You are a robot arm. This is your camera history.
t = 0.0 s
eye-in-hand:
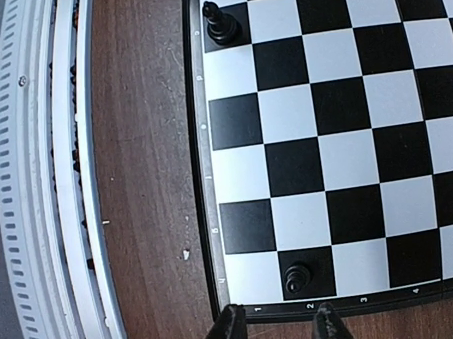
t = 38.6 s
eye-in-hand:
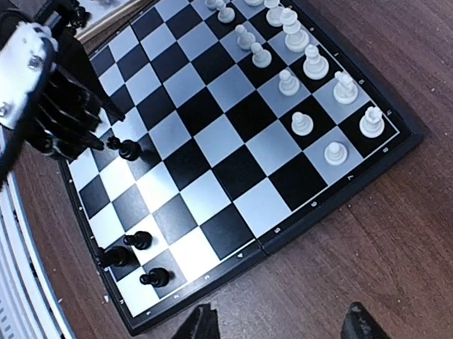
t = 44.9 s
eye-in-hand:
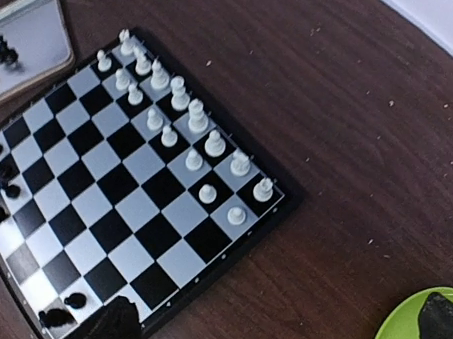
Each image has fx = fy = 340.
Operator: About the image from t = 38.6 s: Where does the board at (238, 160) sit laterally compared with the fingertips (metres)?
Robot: Approximately 0.03 m to the left.
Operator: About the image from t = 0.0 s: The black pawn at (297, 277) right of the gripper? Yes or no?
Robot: yes
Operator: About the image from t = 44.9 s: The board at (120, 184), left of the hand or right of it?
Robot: left
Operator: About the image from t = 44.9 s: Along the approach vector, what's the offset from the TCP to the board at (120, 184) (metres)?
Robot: That'd be 0.19 m.
